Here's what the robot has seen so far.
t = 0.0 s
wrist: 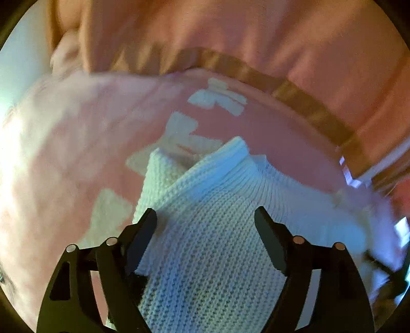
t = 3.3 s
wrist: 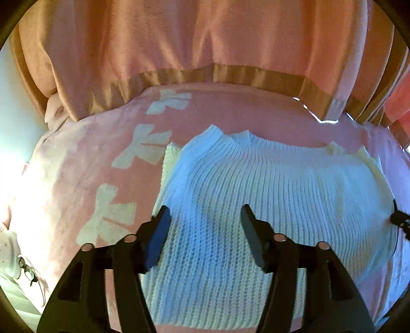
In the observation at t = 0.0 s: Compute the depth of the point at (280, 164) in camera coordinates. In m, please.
about 0.20 meters
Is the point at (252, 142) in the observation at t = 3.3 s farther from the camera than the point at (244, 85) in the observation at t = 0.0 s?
no
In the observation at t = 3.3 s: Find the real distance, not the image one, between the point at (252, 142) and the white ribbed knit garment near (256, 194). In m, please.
about 0.10 meters
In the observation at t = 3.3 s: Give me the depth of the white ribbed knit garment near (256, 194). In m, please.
about 0.16 meters
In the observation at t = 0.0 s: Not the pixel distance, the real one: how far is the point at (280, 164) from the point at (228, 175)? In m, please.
about 0.09 meters
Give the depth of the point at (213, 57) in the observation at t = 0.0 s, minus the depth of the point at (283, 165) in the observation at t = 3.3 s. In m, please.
0.04 meters
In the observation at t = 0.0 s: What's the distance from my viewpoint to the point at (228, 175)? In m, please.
about 0.15 meters
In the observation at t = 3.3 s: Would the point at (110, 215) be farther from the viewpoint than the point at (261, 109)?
no
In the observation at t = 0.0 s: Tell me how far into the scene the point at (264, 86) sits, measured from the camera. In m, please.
about 0.27 meters
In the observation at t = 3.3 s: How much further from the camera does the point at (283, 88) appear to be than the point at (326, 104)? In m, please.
about 0.06 meters
